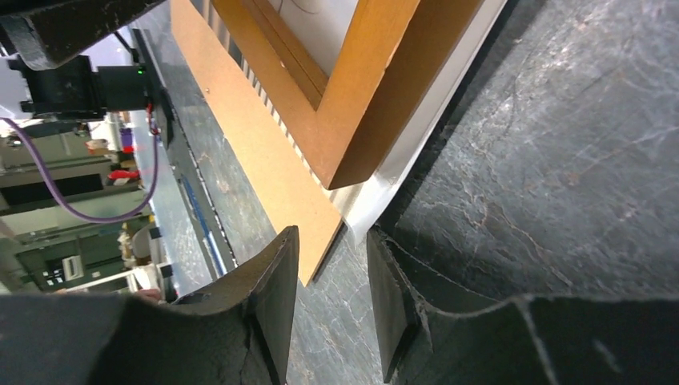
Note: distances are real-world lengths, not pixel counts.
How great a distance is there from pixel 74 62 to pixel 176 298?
0.627 meters

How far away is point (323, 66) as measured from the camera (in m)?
0.147

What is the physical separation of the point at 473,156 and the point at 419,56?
0.114ft

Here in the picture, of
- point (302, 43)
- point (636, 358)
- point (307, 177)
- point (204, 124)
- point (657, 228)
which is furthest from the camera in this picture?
point (204, 124)

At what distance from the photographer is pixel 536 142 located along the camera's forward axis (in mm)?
88

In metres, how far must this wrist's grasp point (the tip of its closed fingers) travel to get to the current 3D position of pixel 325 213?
0.029

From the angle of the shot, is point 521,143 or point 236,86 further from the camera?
point 236,86

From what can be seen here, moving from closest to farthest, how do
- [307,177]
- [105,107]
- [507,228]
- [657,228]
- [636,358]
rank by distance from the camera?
[636,358], [657,228], [507,228], [307,177], [105,107]

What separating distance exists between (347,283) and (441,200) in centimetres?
8.4

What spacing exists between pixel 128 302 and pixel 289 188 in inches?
6.84

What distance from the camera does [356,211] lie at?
0.150m

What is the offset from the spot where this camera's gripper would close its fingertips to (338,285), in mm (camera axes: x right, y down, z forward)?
(2, 34, 41)

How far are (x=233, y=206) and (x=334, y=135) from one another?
0.765 feet

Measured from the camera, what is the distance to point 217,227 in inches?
15.04

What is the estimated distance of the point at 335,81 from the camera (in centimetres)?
10.4

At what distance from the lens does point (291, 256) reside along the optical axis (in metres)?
0.122

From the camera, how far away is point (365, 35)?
9.0cm

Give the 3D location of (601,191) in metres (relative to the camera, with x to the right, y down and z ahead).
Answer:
(0.061, -0.001, 0.079)

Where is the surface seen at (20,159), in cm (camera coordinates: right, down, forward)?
(-390.6, -42.5, 422.4)

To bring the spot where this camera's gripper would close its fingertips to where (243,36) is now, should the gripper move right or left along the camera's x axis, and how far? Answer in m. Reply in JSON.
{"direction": "left", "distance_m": 0.042}

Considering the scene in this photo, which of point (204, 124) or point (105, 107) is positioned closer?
point (204, 124)

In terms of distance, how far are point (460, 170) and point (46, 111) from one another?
19.54 inches

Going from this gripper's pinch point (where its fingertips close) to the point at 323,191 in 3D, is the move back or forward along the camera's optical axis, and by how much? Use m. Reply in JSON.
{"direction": "forward", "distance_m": 0.026}

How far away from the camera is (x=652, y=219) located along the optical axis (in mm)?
73

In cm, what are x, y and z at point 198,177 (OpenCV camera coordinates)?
(-16.4, -1.9, 40.6)

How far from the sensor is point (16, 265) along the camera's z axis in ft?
14.498

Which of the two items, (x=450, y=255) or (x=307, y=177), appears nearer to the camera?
(x=450, y=255)
